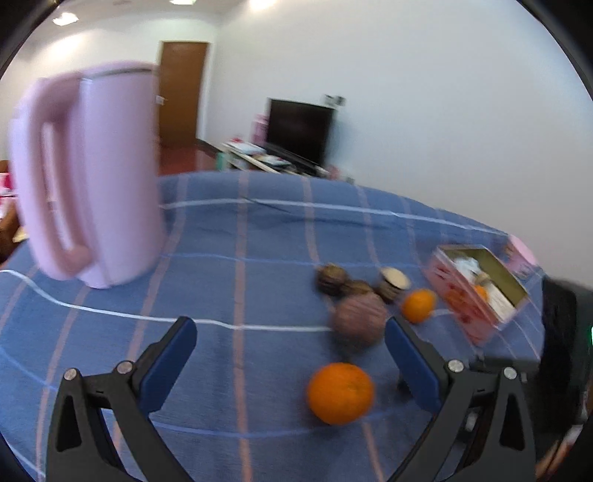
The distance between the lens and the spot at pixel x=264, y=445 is 0.108 m.
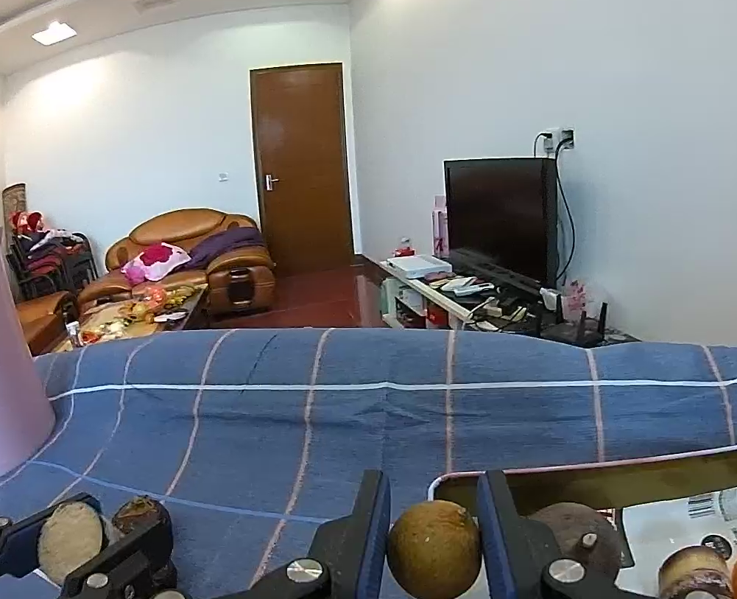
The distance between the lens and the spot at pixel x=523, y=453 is 0.235 m.
